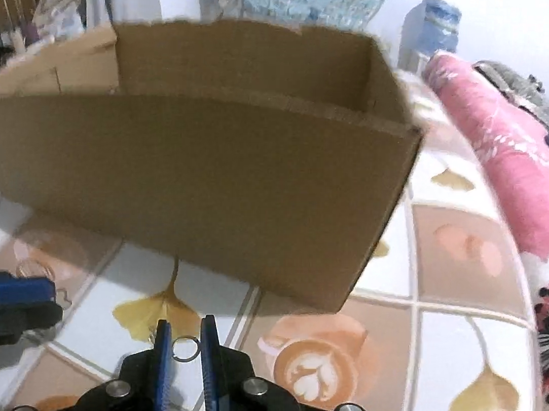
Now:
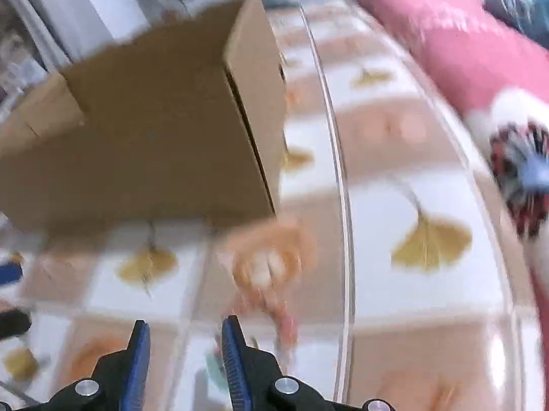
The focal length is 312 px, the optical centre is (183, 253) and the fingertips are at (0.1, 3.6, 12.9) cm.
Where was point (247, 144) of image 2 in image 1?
[368, 223]
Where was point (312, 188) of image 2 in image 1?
[381, 287]
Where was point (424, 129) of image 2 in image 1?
[501, 265]
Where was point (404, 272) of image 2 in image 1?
out of view
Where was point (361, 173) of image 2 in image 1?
[436, 291]
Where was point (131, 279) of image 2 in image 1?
[132, 326]
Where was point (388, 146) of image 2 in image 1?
[466, 269]
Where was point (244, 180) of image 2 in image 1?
[325, 257]
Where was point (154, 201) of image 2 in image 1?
[186, 233]
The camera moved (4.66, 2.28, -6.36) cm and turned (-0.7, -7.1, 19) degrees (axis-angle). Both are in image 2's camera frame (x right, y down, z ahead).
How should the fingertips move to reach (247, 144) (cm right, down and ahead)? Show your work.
Match in image 1: (368, 223)
Lens distortion: too large to triangulate
Depth ≈ 15.9 cm
Right of the camera ≈ 3.5 cm
Down from the camera ≈ -5.9 cm
Offset = (right, down, depth) - fingertips = (3.5, -5.9, 15.9) - (0.1, 3.6, 12.9) = (3.4, -9.5, 3.0) cm
Between the fingers? no
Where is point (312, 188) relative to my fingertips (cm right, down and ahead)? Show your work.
Match in image 1: (381, 287)
Lens distortion: too large to triangulate
Depth ≈ 20.7 cm
Right of the camera ≈ 9.2 cm
Down from the camera ≈ -4.6 cm
Offset = (right, down, depth) - fingertips = (9.2, -4.6, 20.7) - (0.1, 3.6, 12.9) = (9.1, -8.2, 7.8) cm
Between the fingers? no
